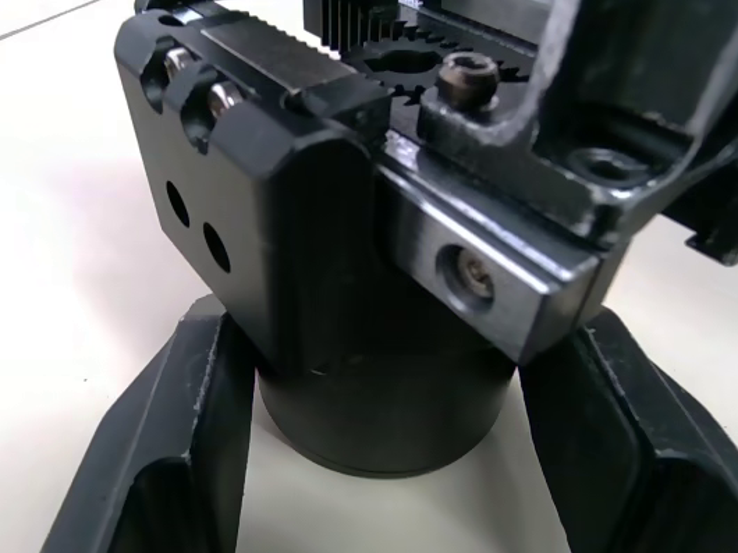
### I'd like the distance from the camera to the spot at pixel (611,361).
6.6 centimetres

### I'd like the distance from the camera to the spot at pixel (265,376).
7.8 centimetres

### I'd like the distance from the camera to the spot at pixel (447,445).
8.0 centimetres

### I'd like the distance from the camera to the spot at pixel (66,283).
11.2 centimetres

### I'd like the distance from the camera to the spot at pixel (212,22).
6.1 centimetres

